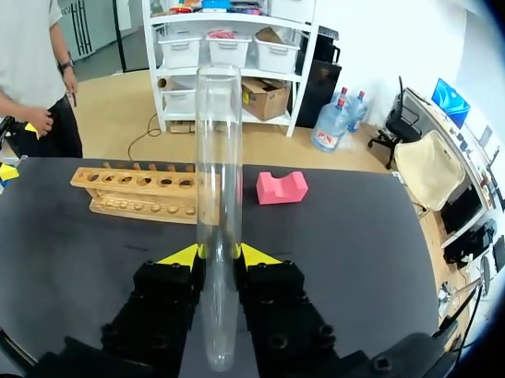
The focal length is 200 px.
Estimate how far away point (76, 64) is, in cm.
253.2
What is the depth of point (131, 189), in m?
0.240
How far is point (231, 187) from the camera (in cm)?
9.6
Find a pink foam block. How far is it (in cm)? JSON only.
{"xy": [288, 190], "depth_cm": 32.5}
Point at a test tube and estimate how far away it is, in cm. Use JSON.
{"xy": [218, 167], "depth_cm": 9.6}
